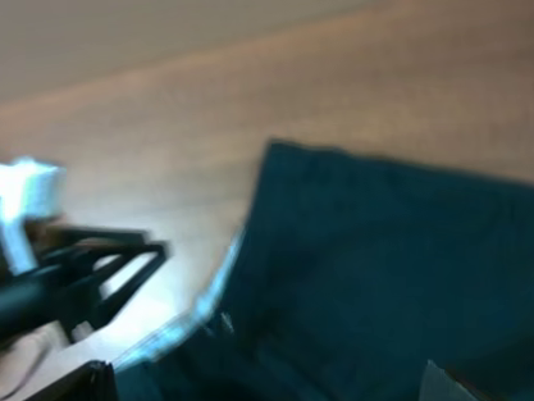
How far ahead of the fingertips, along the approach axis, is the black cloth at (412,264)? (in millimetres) About 276 millimetres along the axis.
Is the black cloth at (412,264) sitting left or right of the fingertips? My answer: right.
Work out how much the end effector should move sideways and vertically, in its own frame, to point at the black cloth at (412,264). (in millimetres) It's 137 millimetres to the right and 124 millimetres down in the gripper's frame.
